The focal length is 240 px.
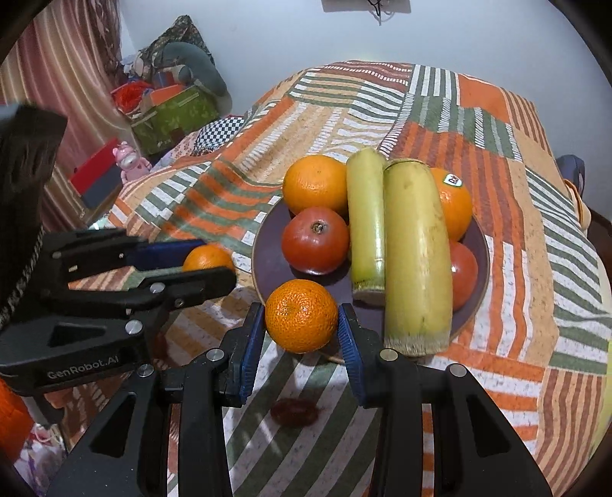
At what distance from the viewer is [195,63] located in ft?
3.149

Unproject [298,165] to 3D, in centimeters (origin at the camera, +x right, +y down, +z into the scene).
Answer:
(-0.1, -7.5, 19.3)

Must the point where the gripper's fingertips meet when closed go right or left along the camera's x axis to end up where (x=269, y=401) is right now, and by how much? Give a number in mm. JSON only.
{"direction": "left", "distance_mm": 20}

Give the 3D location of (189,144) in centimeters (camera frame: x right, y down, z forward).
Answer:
(-44.2, -44.2, 81.0)

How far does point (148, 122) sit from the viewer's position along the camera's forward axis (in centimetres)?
103.7

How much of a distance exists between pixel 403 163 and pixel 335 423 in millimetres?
158

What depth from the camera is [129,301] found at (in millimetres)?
77

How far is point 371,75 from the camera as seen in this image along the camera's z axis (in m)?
0.344

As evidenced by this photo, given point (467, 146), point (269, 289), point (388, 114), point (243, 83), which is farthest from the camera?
point (243, 83)

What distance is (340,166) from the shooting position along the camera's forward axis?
0.623 feet

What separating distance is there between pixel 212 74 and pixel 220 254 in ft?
4.875

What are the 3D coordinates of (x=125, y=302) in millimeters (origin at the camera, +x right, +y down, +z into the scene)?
(-71, 20, 76)

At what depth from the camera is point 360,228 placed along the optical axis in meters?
0.152

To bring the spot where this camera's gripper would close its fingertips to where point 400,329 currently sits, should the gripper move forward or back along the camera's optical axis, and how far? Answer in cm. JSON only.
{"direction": "back", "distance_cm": 3.1}

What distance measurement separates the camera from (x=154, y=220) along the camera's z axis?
243mm

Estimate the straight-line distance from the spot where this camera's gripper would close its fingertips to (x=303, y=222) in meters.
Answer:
0.065

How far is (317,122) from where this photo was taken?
1.075ft

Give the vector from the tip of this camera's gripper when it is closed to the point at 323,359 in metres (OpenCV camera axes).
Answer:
(0.014, 0.031, 0.012)

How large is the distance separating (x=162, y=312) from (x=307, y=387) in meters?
0.097

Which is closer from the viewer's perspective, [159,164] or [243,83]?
[159,164]

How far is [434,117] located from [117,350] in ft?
1.397

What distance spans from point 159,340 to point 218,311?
0.209ft

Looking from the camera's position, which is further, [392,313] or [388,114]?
[388,114]

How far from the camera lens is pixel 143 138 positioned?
3.776 ft

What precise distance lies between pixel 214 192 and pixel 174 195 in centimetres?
7.2

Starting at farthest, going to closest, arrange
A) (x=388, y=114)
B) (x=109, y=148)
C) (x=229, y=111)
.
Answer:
(x=229, y=111), (x=109, y=148), (x=388, y=114)

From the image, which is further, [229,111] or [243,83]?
[229,111]
